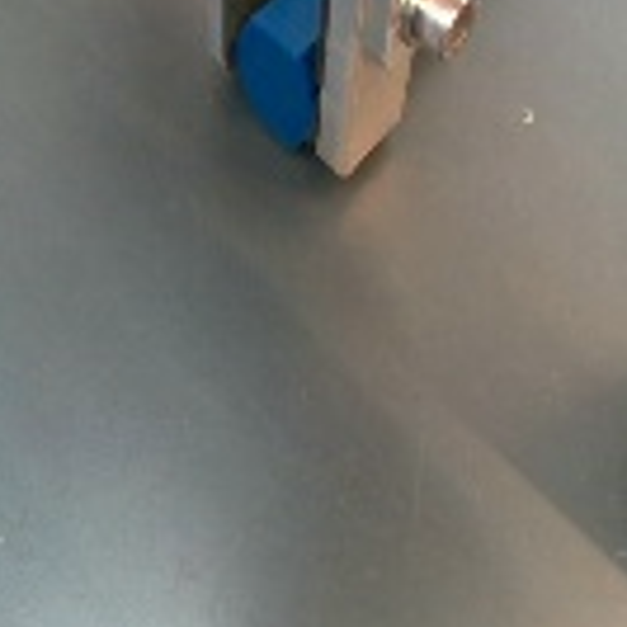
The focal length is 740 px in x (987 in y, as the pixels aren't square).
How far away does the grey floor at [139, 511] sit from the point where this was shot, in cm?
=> I'd estimate 11.9 cm.
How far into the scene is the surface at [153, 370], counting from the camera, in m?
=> Maybe 0.128 m.
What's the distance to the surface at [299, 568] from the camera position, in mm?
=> It's 117 mm away.
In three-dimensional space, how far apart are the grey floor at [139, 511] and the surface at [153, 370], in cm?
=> They're about 1.9 cm apart.
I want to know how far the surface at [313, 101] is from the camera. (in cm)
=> 15.0 cm, roughly.
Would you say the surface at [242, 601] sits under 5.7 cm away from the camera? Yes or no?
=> No.
